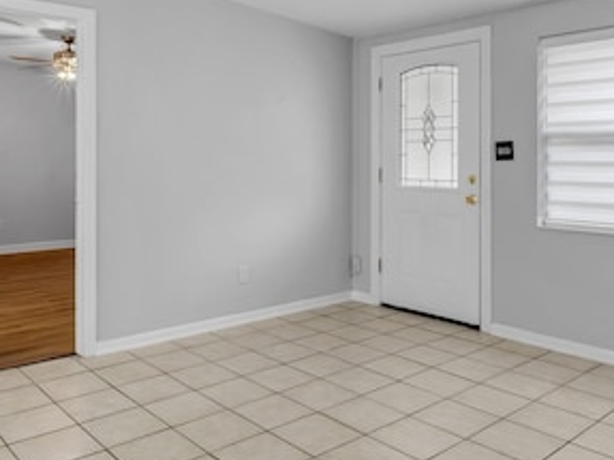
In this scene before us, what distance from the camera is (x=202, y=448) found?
9.07ft

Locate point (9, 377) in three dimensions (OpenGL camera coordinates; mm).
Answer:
(-1734, -845, -3590)

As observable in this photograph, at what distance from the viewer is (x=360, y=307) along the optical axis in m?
5.35

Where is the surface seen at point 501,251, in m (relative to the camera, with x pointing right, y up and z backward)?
(1.39, -0.14, -4.44)

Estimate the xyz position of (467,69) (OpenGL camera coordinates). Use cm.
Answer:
(120, 121, -450)

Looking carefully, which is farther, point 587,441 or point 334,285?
point 334,285

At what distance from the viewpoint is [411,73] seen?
16.2 ft

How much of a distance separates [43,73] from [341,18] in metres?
5.31

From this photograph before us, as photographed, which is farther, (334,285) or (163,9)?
(334,285)

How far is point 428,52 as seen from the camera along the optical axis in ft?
15.6

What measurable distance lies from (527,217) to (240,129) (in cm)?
217

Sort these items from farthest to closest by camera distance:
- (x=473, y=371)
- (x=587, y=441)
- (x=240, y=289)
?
(x=240, y=289)
(x=473, y=371)
(x=587, y=441)

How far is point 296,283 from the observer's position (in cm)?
514

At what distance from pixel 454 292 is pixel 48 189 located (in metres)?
6.15

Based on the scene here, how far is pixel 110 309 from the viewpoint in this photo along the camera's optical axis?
13.2 feet

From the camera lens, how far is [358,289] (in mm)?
5585

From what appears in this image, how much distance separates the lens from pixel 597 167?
12.8ft

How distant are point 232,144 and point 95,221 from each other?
120 cm

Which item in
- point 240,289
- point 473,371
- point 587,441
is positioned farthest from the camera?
point 240,289

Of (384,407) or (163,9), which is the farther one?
(163,9)

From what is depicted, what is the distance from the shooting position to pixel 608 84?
3.80 metres

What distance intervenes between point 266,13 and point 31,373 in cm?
305

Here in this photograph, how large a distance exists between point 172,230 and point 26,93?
205 inches
